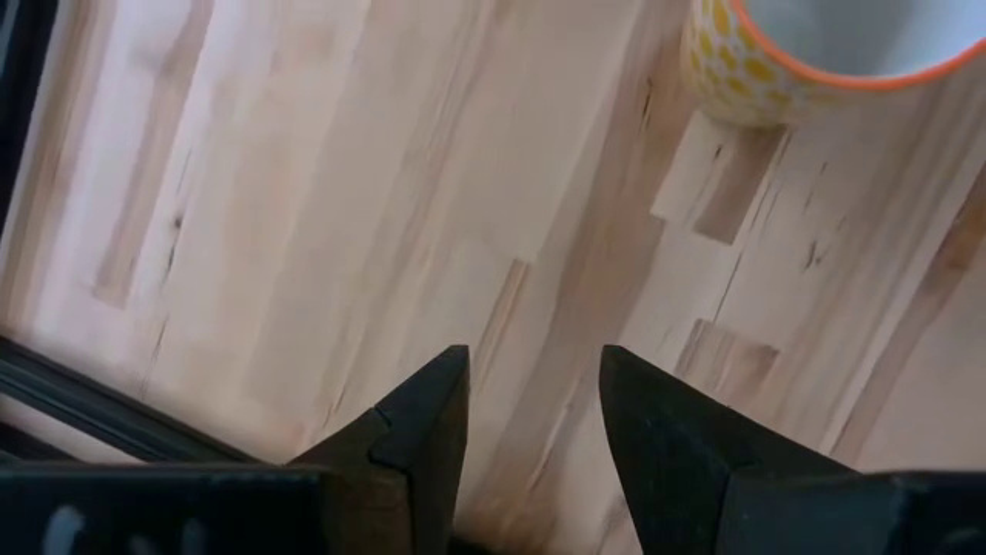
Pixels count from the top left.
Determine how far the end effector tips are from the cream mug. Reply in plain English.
approx 0.117 metres
